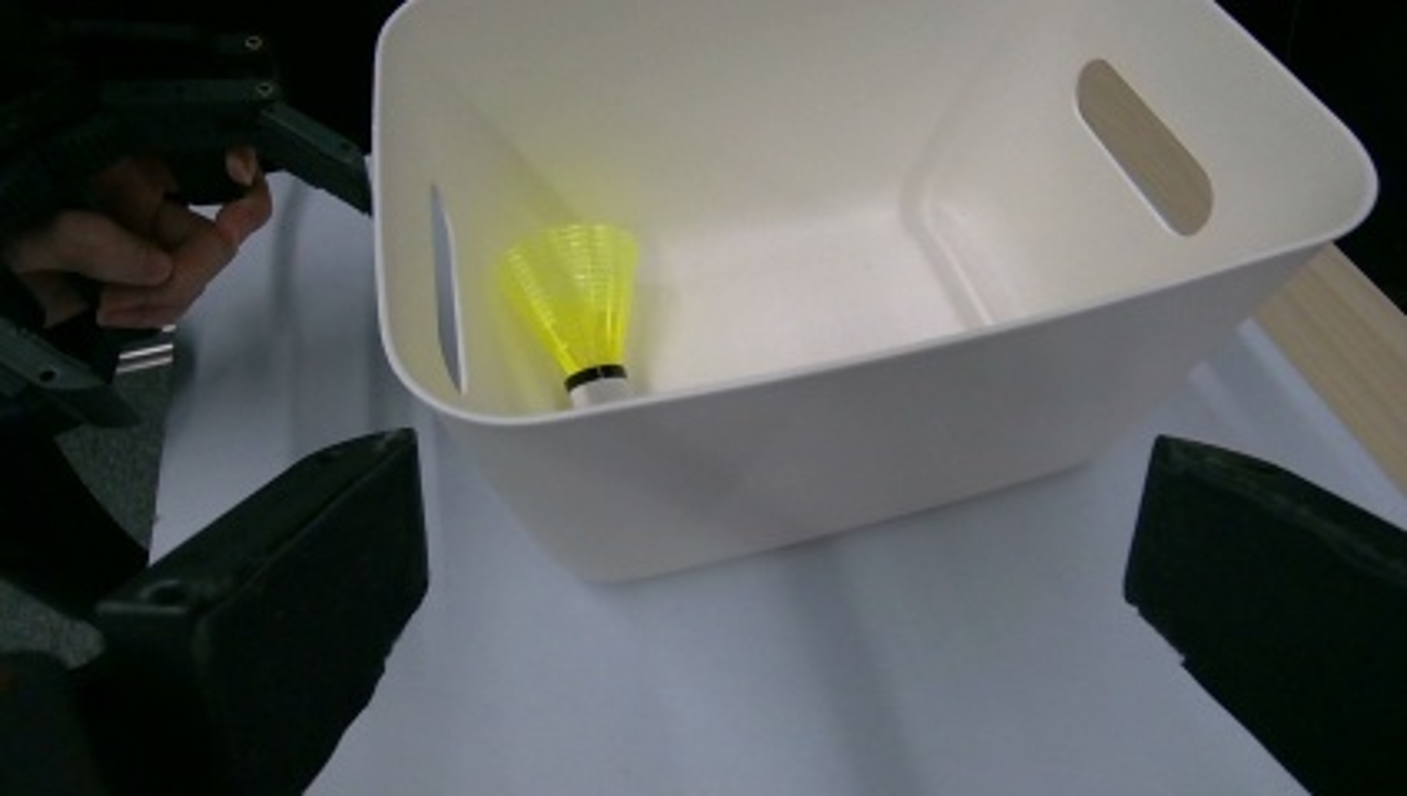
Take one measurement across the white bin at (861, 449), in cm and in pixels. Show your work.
True span ≈ 22.8 cm
Opposite edges: (379, 291), (1269, 291)
Span in the image = 1269 - 379 = 890 px
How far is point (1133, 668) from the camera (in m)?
0.263
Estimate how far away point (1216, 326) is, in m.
0.201
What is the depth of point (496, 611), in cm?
28.0
